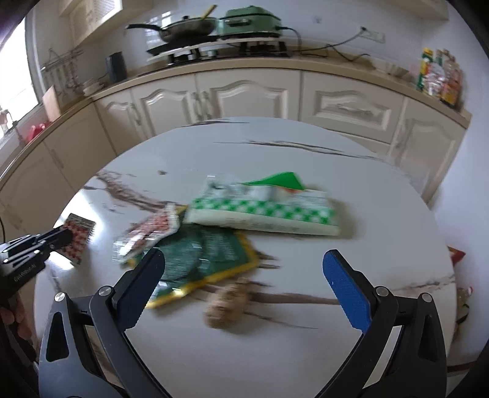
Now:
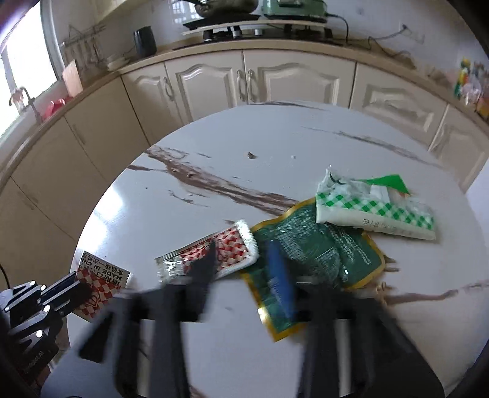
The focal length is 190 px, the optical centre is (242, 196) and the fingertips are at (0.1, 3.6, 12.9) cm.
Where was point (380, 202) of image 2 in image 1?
[251, 201]
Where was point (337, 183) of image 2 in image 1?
[214, 189]
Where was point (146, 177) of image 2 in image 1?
[92, 195]
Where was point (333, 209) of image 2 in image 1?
[201, 211]
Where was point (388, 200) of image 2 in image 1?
[266, 198]
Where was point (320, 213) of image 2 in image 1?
[189, 215]
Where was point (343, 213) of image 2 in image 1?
[209, 214]
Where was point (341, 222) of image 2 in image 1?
[207, 222]
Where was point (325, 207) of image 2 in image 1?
[194, 210]
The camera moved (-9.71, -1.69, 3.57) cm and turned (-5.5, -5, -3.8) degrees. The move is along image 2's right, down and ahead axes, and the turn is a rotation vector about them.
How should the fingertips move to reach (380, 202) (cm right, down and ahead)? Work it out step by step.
In image 1: (251, 201)
Lens distortion: too large to triangulate
Depth by eye ~ 13.5 cm
Right of the camera ~ 12.2 cm
Down from the camera ~ 0.5 cm
Offset = (right, down, depth) - fingertips = (12.2, 0.5, 13.5) - (0.1, 3.6, 12.9) = (12.1, -3.1, 0.6) cm
Between the fingers? no
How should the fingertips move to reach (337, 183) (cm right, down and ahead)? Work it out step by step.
In image 1: (214, 189)
Lens distortion: too large to triangulate
Depth by eye ~ 15.8 cm
Right of the camera ~ 8.7 cm
Down from the camera ~ -1.2 cm
Offset = (right, down, depth) - fingertips = (8.7, -1.2, 15.8) - (0.1, 3.6, 12.9) = (8.6, -4.8, 2.9) cm
Between the fingers? no
